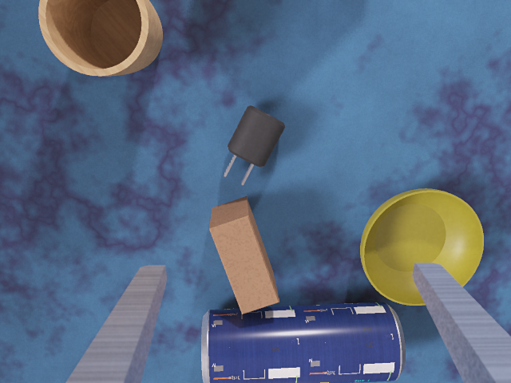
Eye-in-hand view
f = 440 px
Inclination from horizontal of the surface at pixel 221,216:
90°
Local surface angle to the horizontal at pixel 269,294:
0°
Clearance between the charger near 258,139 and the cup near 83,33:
6.3 cm
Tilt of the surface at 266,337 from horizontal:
46°
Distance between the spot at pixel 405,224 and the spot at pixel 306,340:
10.8 cm
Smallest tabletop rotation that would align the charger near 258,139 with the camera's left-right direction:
62°
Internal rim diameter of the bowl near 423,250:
8.1 cm
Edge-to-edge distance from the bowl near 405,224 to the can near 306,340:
0.4 cm
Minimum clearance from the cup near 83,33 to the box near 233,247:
10.0 cm
